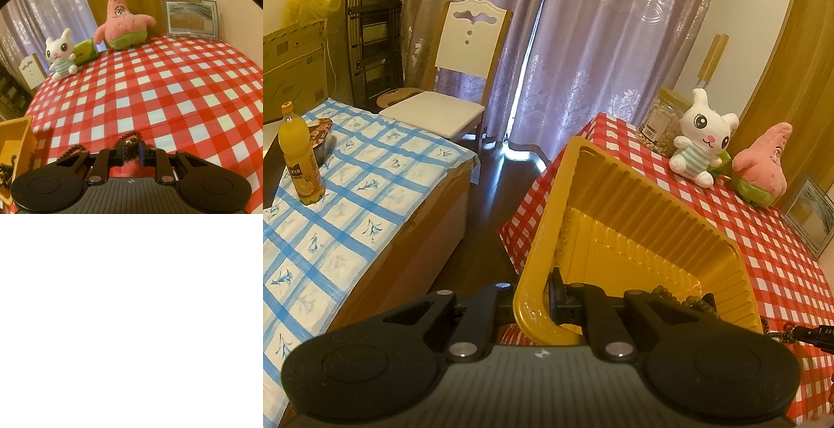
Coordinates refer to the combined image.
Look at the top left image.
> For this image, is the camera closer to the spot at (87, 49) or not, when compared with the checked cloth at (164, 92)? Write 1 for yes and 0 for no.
0
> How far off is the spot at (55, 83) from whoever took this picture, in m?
0.429 meters
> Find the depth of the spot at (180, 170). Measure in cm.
6.9 centimeters
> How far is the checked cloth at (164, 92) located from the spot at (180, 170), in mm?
186 millimeters
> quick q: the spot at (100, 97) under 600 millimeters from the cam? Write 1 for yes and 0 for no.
1
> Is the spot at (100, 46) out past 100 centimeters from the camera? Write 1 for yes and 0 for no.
0
